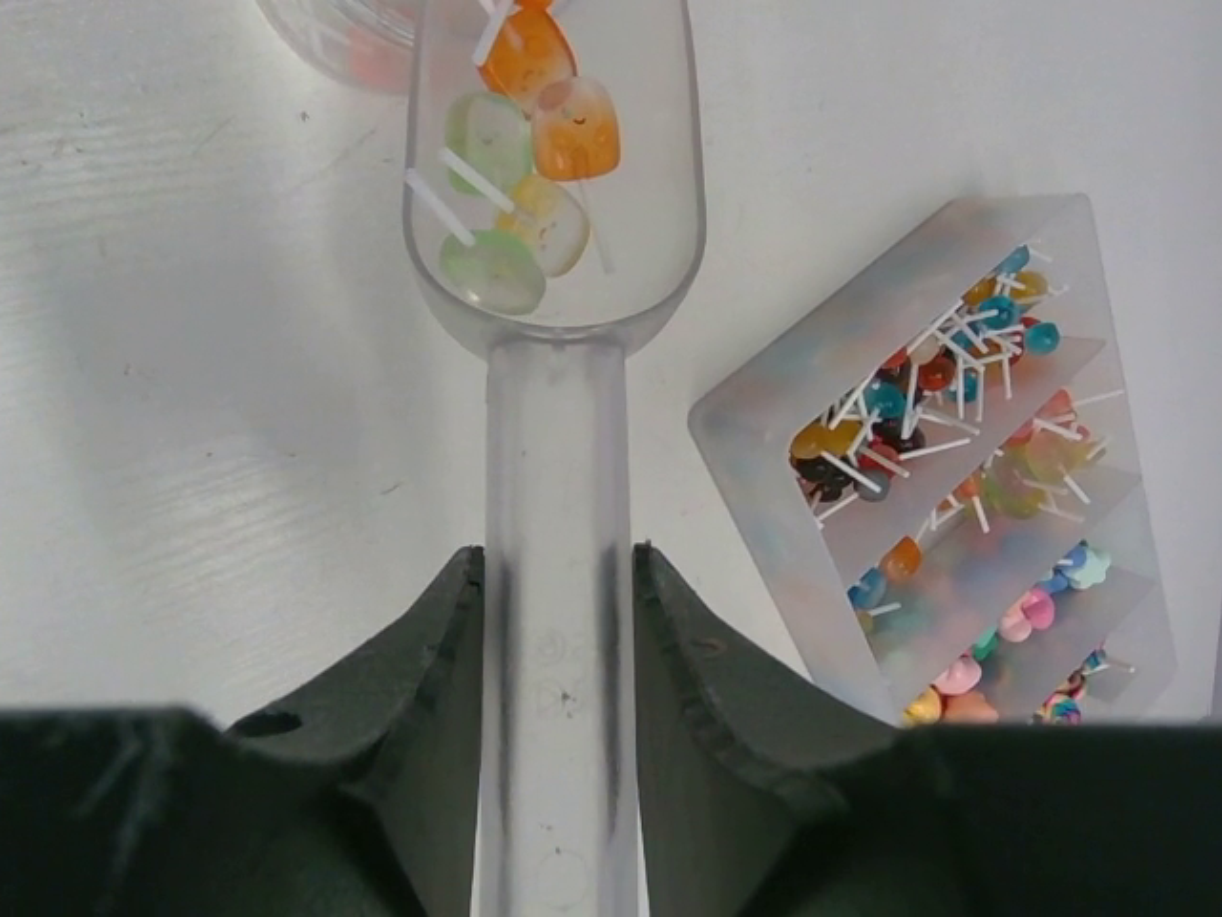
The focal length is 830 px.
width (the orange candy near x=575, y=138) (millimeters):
16
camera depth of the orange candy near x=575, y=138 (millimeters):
150
